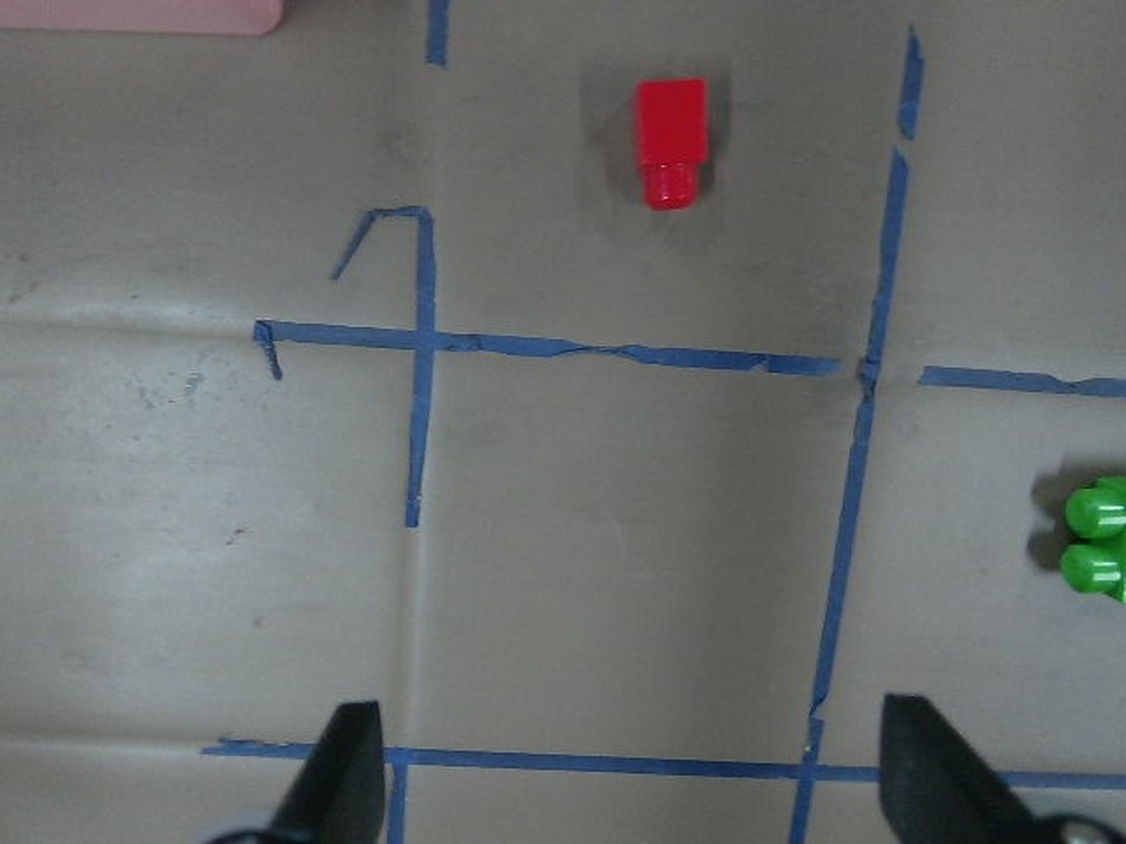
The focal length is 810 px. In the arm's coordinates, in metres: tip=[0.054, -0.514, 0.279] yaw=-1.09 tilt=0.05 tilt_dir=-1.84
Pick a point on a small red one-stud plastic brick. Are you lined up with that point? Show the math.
Small red one-stud plastic brick: at (671, 104)
Where the gripper would land: (570, 462)
Gap right in the image ≈ 0.048 m
Gap up in the image ≈ 0.176 m
Image right, in the arm's axes = (cos(yaw), sin(yaw)) = (cos(-1.09), sin(-1.09)) = (0.462, -0.887)
Image up, in the arm's axes = (-sin(yaw), cos(yaw)) = (0.887, 0.462)
Move = gap right * image right + gap up * image up = 0.048 * (0.462, -0.887) + 0.176 * (0.887, 0.462) = (0.178, 0.039) m
New position = tip + move = (0.054, -0.514) + (0.178, 0.039) = (0.232, -0.475) m
Distance to move = sqrt(0.178^2 + 0.039^2) = 0.182 m
Lined up (within 0.02 m)? 0.182 >= 0.02, so no
